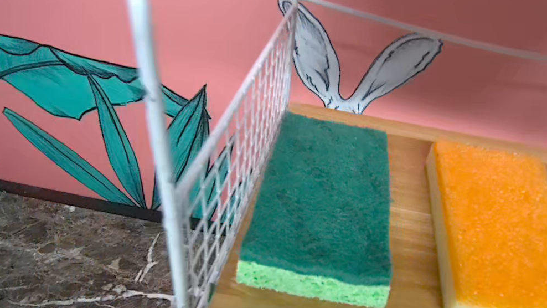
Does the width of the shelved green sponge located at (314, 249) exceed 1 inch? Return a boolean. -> True
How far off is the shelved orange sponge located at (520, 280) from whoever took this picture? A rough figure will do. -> Roughly 7 inches
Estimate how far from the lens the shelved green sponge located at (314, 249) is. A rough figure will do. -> Roughly 7 inches
